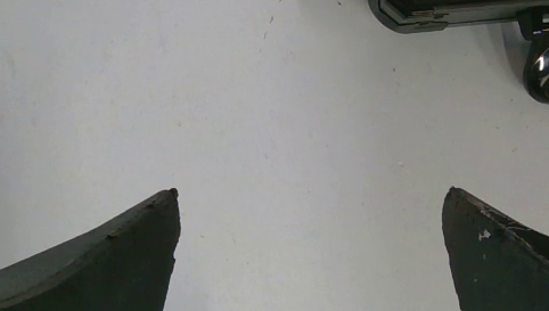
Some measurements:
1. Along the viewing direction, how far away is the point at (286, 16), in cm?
The depth is 31.9 cm.
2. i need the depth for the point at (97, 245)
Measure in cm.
Maybe 10.2 cm.
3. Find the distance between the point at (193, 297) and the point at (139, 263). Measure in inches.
Straight line: 8.3 in.
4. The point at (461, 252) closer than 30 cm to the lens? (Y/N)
Y
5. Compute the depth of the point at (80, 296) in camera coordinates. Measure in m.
Maybe 0.091 m.
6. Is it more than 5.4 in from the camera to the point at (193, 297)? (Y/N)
Y
